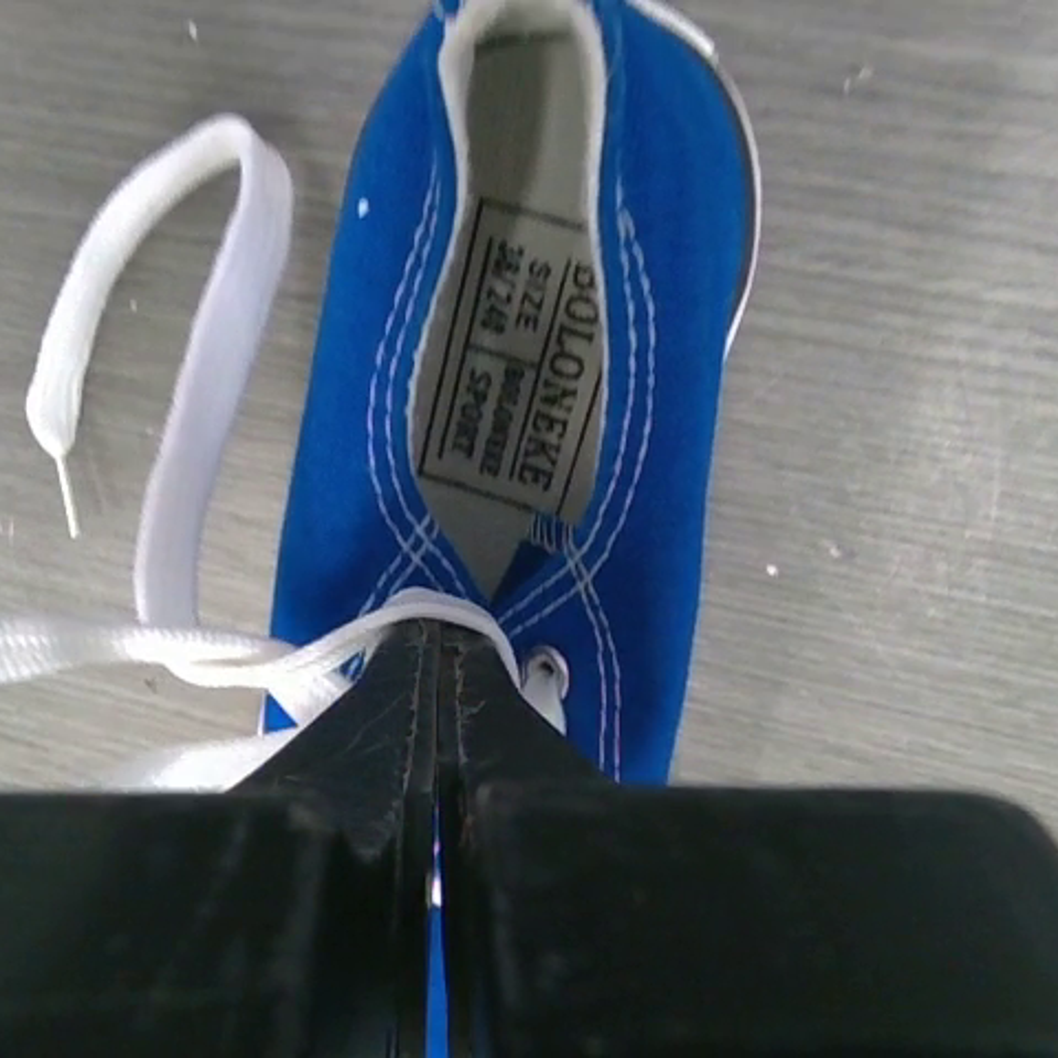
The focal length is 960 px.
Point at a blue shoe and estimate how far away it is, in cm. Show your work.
Location: (627, 164)
Edges: (318, 339), (717, 403)
Size in pixels = sqrt((717 - 318)^2 + (403 - 339)^2) = 404 px
Actual size ≈ 5.5 cm
Depth = focal length * actual size / size in pixels = 960 * 5.5 / 404 = 13.1 cm
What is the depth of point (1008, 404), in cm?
16.5
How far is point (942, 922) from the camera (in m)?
0.03
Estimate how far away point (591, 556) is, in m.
0.13
